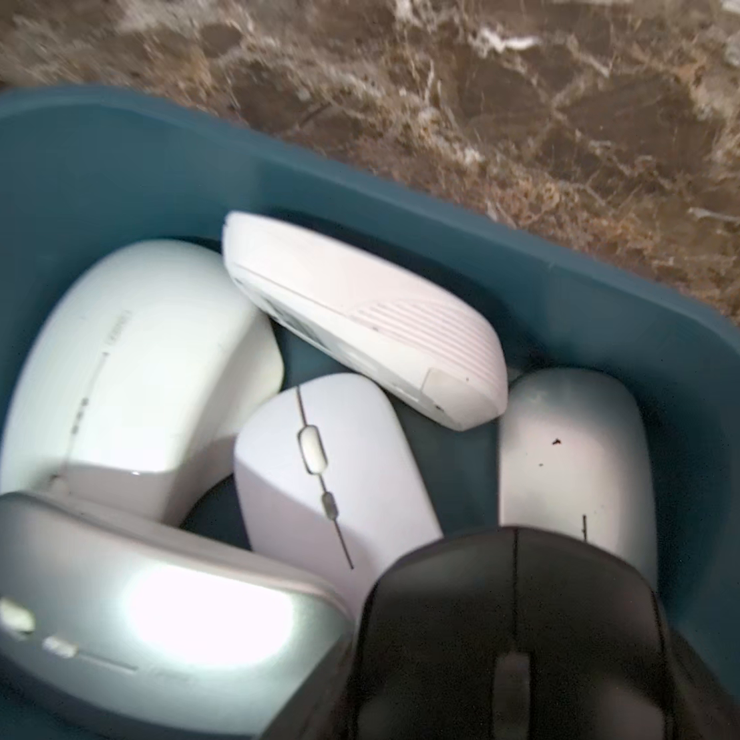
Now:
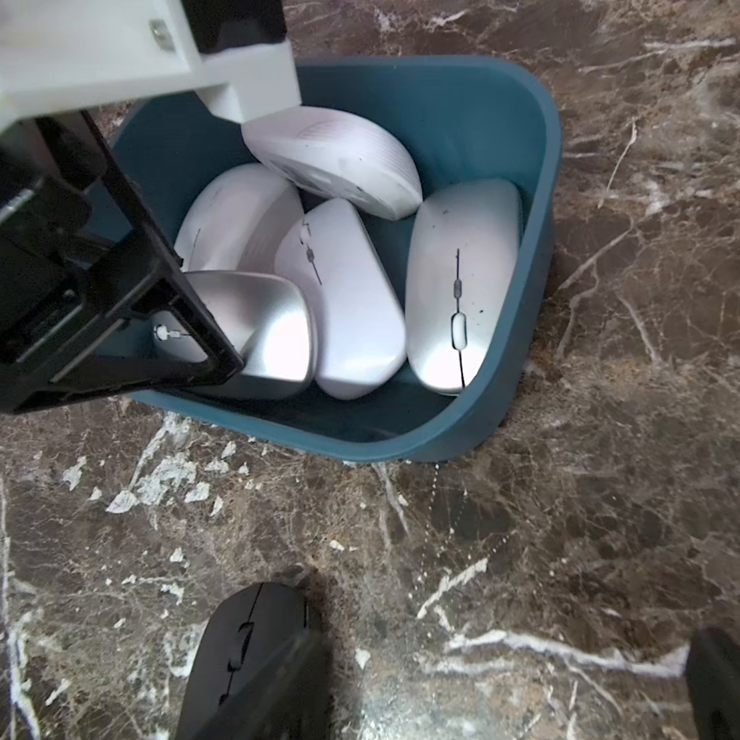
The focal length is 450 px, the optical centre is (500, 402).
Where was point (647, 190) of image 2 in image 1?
out of view
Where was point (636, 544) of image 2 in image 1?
out of view
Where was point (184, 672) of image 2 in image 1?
out of view
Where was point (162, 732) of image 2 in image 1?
out of view
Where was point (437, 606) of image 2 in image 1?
out of view
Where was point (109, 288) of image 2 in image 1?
moved
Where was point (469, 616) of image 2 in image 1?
out of view
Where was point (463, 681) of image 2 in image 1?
out of view
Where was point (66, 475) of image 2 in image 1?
out of view
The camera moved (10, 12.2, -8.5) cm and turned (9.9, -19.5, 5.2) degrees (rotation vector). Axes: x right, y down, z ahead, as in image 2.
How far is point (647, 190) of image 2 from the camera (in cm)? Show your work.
Same point in image 1: out of view, so can't triangulate
Estimated depth ≈ 22.8 cm
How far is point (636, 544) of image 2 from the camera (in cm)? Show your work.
Same point in image 1: out of view, so can't triangulate
Estimated depth ≈ 18.3 cm
